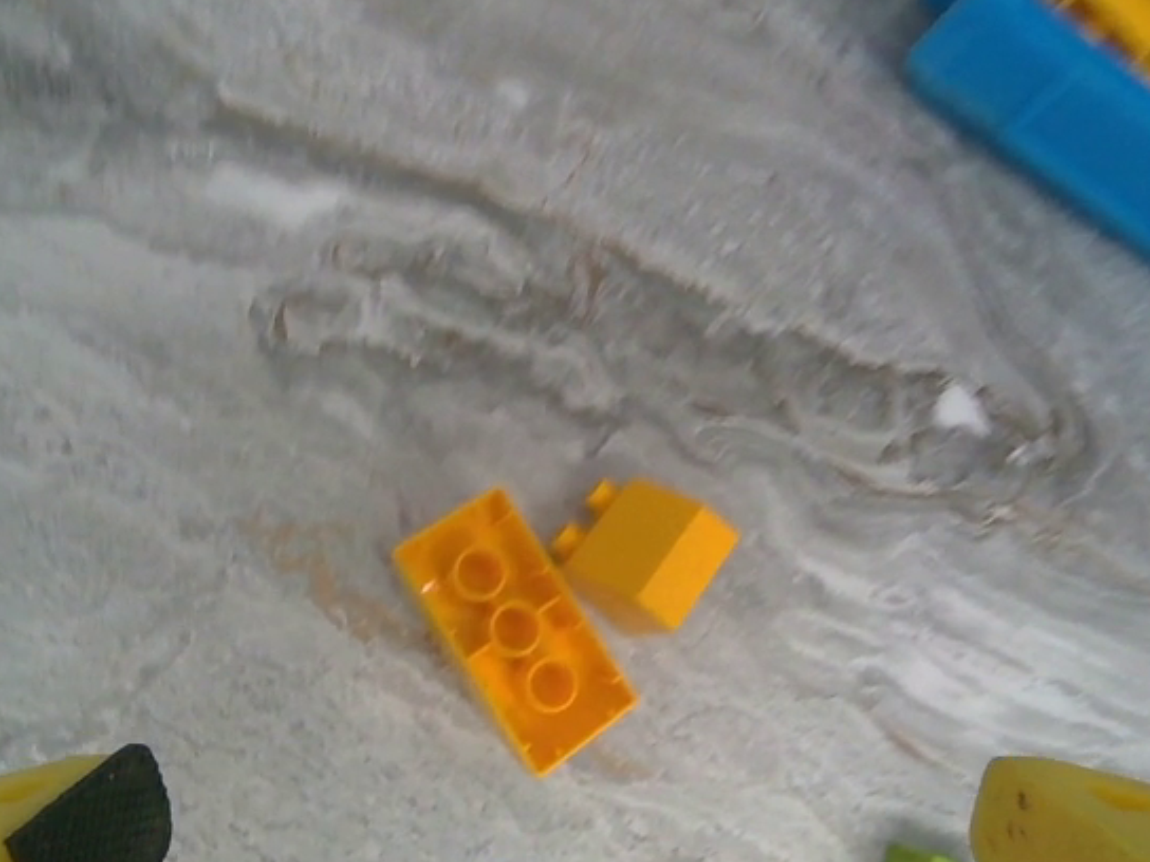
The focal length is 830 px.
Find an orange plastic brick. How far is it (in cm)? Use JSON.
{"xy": [499, 605], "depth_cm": 20.1}
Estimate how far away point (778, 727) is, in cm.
23.7
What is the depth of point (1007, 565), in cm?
27.2
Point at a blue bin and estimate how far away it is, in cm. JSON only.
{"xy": [1000, 66], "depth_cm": 25.8}
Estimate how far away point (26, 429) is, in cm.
19.9
